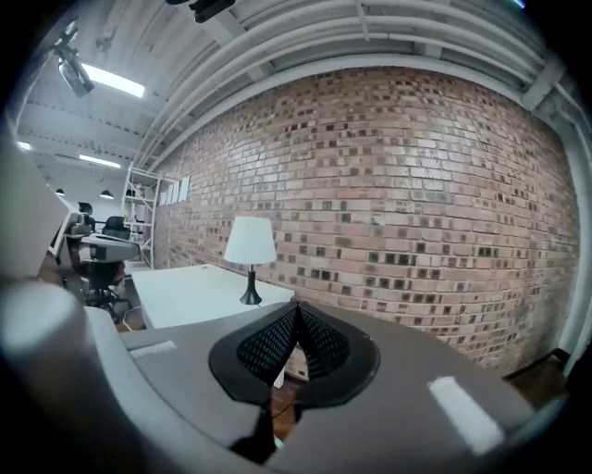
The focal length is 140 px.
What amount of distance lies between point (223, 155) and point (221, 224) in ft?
2.091

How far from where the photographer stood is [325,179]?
0.711 meters

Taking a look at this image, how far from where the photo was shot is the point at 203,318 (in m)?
0.376

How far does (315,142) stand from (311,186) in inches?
11.25

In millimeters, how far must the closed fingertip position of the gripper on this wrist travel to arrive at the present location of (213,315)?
482

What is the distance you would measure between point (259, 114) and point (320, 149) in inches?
28.16

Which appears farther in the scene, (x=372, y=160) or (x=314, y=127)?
(x=314, y=127)

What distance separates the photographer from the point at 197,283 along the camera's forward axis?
2.096 ft

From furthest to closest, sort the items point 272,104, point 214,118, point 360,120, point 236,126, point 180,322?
point 214,118, point 236,126, point 272,104, point 360,120, point 180,322

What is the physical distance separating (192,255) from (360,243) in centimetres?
144.7

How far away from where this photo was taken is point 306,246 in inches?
28.96

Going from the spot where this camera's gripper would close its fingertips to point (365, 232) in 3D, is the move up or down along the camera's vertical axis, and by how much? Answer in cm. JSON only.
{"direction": "up", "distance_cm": 5.5}

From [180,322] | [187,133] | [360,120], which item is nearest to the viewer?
[180,322]

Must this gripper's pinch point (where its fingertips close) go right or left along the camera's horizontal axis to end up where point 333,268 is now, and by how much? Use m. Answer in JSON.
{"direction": "right", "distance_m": 0.189}

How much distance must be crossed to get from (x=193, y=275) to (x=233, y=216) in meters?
0.485

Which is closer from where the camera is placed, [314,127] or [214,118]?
[314,127]

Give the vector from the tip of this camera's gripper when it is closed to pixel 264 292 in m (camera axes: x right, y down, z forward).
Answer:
(-0.163, 0.250, 0.573)

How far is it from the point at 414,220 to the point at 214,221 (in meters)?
1.337

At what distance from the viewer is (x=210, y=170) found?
1.134 meters

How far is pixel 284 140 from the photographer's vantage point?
0.824m

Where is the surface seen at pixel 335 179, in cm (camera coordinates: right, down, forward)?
(20.0, -28.2, 68.9)

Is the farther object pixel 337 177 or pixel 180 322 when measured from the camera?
pixel 337 177

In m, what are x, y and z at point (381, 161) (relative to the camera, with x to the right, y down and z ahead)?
(0.427, -0.362, 0.598)

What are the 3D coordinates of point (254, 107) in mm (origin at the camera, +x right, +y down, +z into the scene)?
(-377, -1123, 974)

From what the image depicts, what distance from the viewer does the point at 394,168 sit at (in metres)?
0.574

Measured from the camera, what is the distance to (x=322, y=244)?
703 mm

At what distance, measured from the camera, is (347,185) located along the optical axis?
66.5 centimetres
